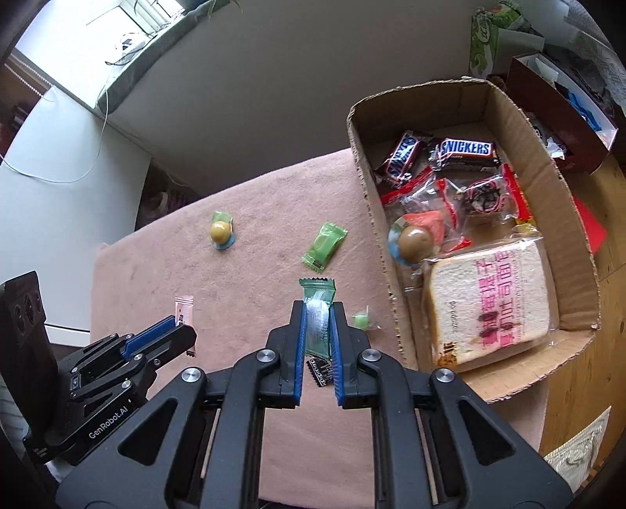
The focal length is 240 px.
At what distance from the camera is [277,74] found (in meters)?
0.527

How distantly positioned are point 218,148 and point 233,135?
8.3cm

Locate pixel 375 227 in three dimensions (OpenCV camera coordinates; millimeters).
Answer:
(43, -14, 163)

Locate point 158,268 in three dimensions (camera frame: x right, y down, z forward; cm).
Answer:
(-24.3, 3.2, 31.8)

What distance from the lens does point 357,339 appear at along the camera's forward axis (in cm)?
9.3

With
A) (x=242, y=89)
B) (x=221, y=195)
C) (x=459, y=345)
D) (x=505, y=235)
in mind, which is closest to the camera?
(x=459, y=345)

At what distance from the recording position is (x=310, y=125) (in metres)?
0.736

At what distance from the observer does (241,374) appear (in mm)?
69

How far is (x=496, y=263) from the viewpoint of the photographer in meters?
0.133

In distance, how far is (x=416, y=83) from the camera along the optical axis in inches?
22.60

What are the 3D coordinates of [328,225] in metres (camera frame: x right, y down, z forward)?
(0.014, -0.022, 0.241)

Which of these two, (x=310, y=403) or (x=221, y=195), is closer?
(x=310, y=403)

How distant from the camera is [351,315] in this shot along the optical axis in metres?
0.211

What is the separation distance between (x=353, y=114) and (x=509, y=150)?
0.567 ft

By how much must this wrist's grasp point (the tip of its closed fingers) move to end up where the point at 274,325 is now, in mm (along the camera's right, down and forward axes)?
(-42, 43, 104)

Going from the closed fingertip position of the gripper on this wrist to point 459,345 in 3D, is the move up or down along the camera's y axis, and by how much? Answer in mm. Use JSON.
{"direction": "down", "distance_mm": 32}

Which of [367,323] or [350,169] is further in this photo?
[350,169]

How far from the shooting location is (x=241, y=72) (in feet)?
1.630

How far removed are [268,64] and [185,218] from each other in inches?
18.56

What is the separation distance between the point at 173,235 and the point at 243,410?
33.8 centimetres

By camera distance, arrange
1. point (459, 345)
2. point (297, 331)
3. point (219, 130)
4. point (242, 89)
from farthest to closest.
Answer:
point (219, 130)
point (242, 89)
point (459, 345)
point (297, 331)

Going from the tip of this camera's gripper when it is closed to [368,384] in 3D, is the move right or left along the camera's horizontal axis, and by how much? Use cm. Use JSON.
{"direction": "right", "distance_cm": 1.7}

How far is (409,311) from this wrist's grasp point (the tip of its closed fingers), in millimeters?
101

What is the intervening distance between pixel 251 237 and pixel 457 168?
233 mm

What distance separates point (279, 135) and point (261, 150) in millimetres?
99

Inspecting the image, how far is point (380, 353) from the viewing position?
0.080 metres

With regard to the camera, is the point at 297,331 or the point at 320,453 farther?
the point at 320,453
